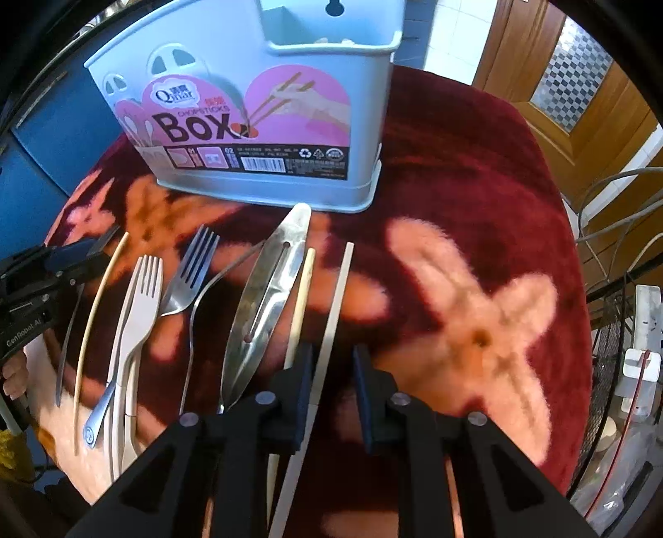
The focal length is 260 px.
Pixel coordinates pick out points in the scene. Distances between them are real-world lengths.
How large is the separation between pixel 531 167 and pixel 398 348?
0.24 m

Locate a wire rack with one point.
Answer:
(613, 331)

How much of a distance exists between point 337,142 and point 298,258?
64 millimetres

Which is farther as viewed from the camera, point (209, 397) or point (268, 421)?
point (209, 397)

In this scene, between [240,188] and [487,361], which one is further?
[240,188]

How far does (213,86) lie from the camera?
7.8 cm

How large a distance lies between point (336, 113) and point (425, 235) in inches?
3.59

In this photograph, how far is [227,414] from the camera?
0.225 feet

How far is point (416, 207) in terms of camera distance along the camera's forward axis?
0.518ft

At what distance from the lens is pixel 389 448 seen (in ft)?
0.21

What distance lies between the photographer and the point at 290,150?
117mm

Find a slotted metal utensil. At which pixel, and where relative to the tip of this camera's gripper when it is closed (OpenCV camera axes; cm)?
[269,289], offset (-3.3, -3.5, -0.3)

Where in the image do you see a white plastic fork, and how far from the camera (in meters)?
(145, 289), 0.122 meters

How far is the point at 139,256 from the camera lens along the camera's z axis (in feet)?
0.47

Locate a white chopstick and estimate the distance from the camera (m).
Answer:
[338,289], 0.133 m

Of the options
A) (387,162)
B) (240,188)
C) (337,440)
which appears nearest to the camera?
(337,440)

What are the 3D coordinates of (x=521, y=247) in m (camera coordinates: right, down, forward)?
(0.141, -0.030, 0.149)

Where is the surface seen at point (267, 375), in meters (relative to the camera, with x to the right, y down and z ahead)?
(-0.032, 0.043, 0.117)

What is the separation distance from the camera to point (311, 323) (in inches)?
4.98

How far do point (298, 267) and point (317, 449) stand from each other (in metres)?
0.09

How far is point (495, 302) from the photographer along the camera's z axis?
13.3 centimetres
